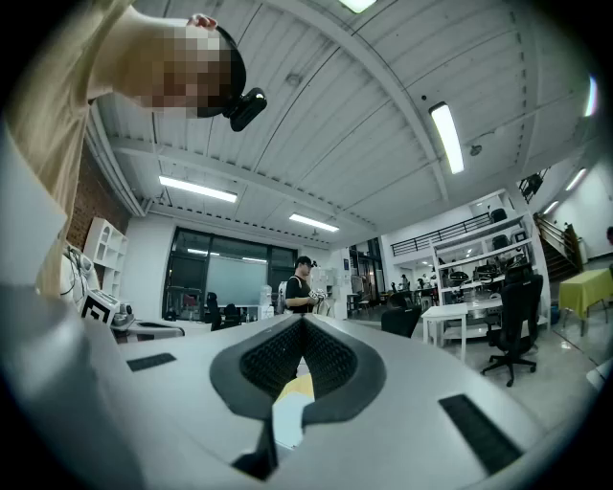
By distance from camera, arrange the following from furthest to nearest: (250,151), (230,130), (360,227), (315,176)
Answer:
(360,227) → (315,176) → (250,151) → (230,130)

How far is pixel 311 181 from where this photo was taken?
233.0 cm

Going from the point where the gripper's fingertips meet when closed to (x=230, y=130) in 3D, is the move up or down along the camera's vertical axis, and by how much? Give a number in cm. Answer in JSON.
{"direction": "up", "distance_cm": 143.2}

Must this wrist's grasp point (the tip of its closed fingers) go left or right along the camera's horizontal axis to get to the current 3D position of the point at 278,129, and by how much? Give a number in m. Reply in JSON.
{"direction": "left", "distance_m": 0.299}

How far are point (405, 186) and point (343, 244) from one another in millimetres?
2814

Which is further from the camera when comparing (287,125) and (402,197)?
(402,197)

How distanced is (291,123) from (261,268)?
369.3 cm

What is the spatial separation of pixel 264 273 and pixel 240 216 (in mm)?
1794

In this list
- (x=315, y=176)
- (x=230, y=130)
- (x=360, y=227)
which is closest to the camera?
(x=230, y=130)

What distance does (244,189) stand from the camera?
8.022ft

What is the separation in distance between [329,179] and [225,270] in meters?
3.419

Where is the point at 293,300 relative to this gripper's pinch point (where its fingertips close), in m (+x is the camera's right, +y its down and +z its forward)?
(-0.109, 0.604, 1.447)

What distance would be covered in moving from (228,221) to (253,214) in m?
0.877

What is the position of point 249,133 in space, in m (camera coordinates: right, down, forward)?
(-0.670, -1.348, 1.471)

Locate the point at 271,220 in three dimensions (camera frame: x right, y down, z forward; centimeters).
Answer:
(-82.6, -56.4, 361.5)

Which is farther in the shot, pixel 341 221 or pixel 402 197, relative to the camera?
pixel 341 221

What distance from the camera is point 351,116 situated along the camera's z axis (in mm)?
1275

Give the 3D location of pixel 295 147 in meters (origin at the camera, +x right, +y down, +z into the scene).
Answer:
(-0.111, -1.259, 1.715)

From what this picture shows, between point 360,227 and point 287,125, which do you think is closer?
point 287,125

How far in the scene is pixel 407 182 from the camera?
2.193 m

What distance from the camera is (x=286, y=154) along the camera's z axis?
1.812 m

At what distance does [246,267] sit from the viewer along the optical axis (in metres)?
3.967

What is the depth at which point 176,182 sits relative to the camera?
1672 millimetres

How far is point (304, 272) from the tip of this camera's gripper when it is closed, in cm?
175.9

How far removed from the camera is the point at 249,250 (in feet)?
13.674

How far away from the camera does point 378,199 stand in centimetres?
275.5

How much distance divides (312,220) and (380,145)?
1.733 m
